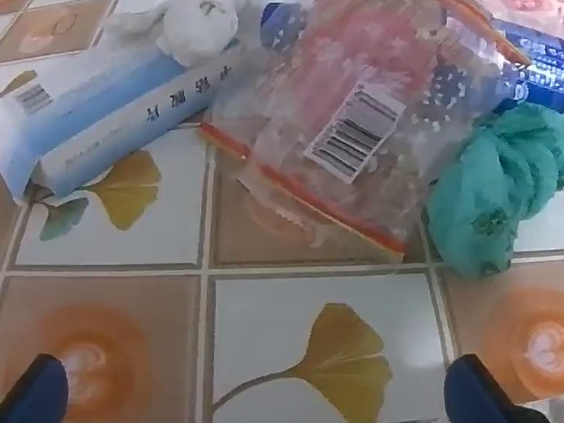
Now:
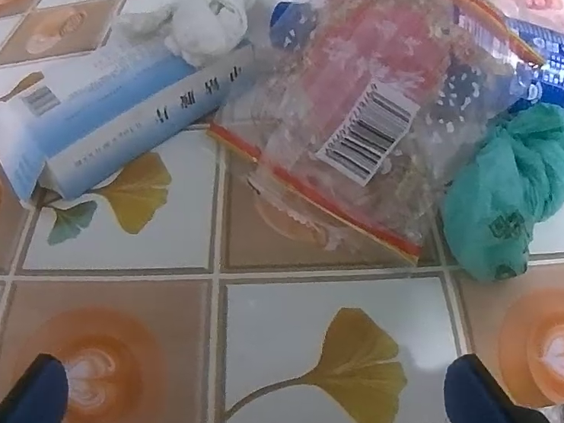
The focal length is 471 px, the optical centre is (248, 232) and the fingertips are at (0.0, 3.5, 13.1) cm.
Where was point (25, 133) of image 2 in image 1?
[18, 131]
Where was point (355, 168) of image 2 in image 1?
[342, 166]
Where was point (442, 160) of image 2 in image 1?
[427, 159]
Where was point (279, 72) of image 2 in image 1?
[268, 72]
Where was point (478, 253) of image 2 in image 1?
[462, 250]
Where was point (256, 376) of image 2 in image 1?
[243, 370]
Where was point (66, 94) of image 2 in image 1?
[58, 92]
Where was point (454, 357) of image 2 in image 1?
[445, 354]
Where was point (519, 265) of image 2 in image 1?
[502, 262]
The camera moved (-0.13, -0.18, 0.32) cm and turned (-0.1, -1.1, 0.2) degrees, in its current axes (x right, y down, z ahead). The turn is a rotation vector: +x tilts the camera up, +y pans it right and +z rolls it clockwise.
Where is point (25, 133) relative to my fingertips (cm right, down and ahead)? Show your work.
Match in image 1: (18, 131)
Lens distortion: too large to triangulate
Depth by eye ~ 22.1 cm
Right of the camera ~ -11.6 cm
Down from the camera ~ -5.1 cm
From the fingertips = (right, down, depth) - fingertips = (-11.6, -5.1, 22.1) - (0.0, 3.5, 13.1) = (-11.6, -8.6, 9.0) cm
Between the fingers? no
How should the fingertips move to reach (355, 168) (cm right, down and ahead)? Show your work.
Match in image 1: (342, 166)
Lens distortion: small
Without the rotation = (342, 166) rotated by (0.1, 1.1, -0.2) degrees = (351, 165)
Shift in x = 351 - 355 = -4 px, too small to triangulate
Depth by eye ~ 19.7 cm
Right of the camera ~ 4.6 cm
Down from the camera ~ -2.8 cm
From the fingertips = (right, down, depth) - fingertips = (4.6, -2.8, 19.7) - (0.0, 3.5, 13.1) = (4.6, -6.3, 6.6) cm
Between the fingers? no
